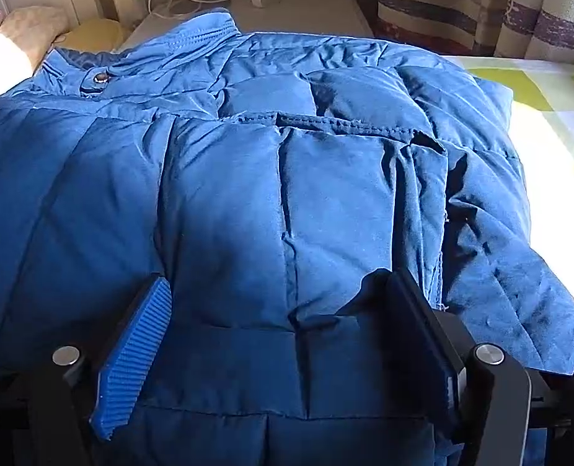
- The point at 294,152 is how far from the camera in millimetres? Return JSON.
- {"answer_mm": 132}
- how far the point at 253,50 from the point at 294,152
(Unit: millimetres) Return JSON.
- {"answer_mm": 155}
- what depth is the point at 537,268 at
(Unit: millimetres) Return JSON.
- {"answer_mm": 112}
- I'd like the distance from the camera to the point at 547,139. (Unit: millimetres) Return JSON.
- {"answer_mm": 203}
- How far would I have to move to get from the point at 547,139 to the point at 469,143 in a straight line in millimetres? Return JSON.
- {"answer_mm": 111}
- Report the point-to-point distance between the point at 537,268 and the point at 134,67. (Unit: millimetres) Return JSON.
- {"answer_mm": 269}
